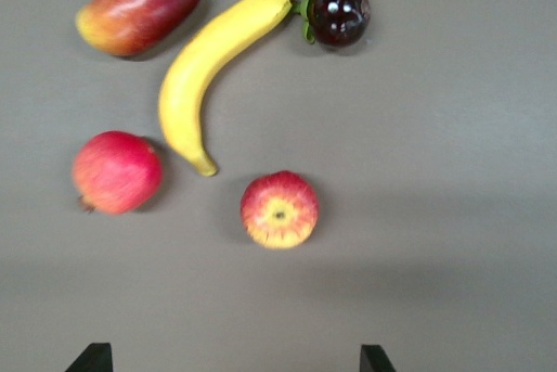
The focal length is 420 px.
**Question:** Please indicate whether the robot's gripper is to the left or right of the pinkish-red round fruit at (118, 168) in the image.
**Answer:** right

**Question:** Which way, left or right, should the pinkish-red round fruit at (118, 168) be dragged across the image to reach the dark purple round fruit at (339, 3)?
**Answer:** right

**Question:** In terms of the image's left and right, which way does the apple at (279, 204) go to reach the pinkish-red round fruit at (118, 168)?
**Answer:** left

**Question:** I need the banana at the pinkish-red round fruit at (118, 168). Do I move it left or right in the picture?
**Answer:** left

